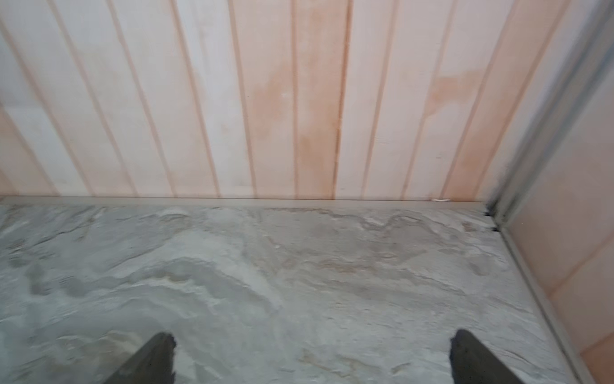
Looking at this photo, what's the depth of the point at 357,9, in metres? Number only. 0.339
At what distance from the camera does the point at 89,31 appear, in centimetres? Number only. 36.0
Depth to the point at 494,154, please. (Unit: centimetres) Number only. 46.3
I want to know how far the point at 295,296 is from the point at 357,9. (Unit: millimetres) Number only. 332
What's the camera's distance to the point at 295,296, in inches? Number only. 15.1
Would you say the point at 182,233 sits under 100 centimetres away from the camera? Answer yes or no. Yes.
